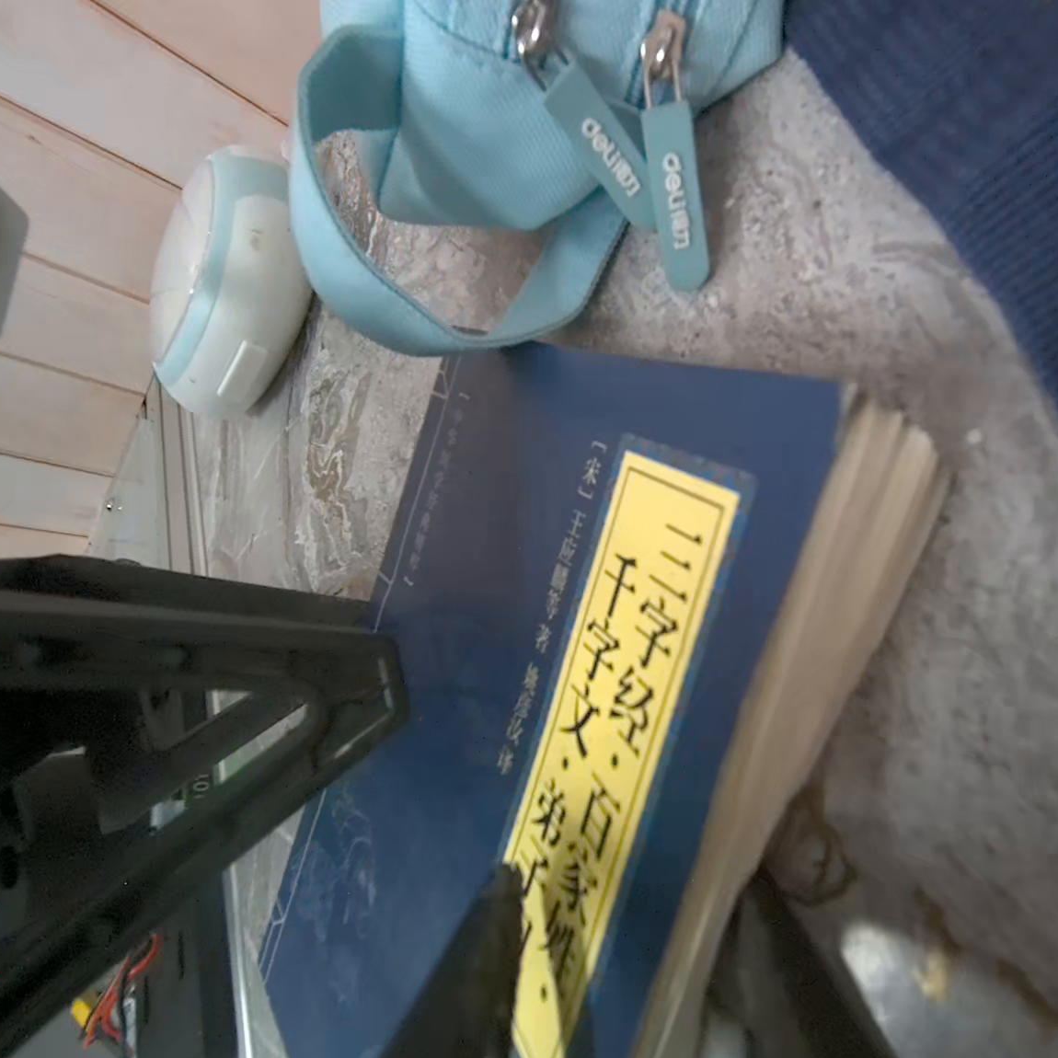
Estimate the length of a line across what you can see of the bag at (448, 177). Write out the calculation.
Physical size: about 5.5 cm
Edge pixels: (291, 177), (593, 177)
Size in the image = 593 - 291 = 302 px
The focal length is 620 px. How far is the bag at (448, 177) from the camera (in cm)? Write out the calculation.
Distance = focal length * physical size / size in the image = 620 * 5.5 / 302 = 11.3 cm
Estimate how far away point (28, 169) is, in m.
0.339
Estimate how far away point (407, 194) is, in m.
0.139
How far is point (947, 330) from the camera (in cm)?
9.1
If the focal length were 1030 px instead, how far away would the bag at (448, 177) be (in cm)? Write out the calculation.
Distance = focal length * physical size / size in the image = 1030 * 5.5 / 302 = 18.8 cm
